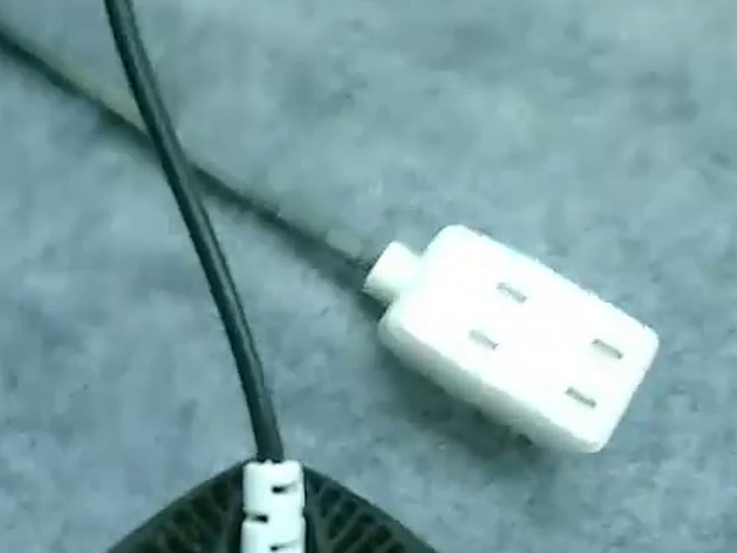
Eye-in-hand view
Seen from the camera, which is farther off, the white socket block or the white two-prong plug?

white socket block

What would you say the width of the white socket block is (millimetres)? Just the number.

32

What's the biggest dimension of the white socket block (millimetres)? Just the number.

57

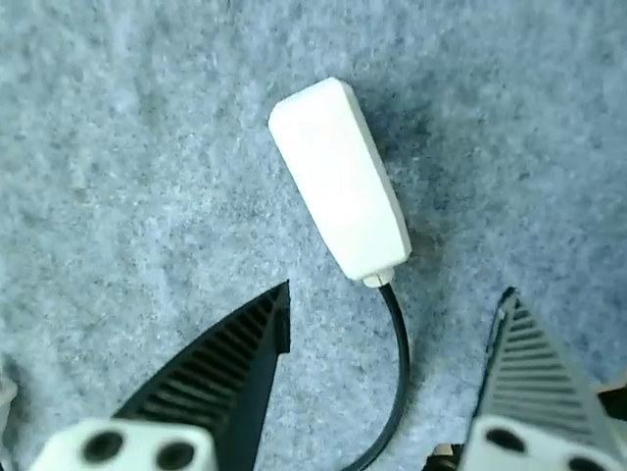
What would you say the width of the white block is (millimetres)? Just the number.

22

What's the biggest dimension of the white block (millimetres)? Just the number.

56

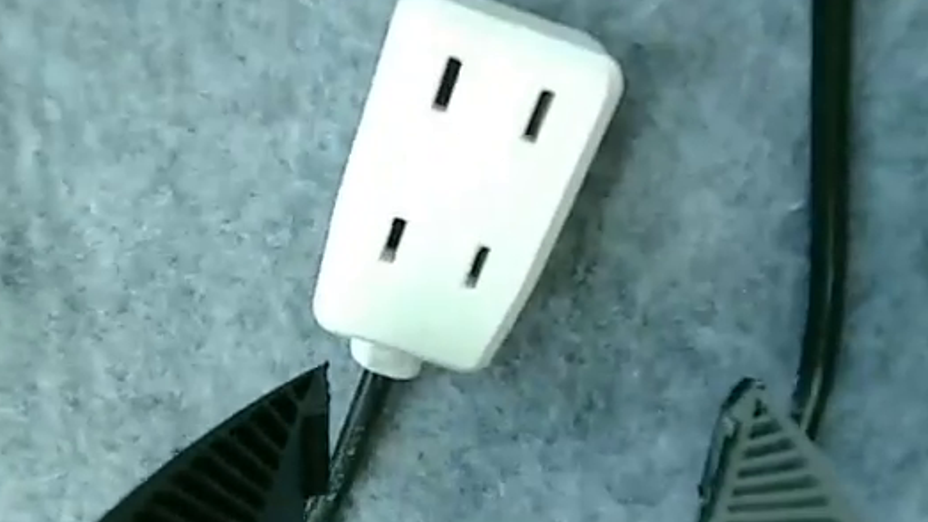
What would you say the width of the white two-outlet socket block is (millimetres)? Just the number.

31

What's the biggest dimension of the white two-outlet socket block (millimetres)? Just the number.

60

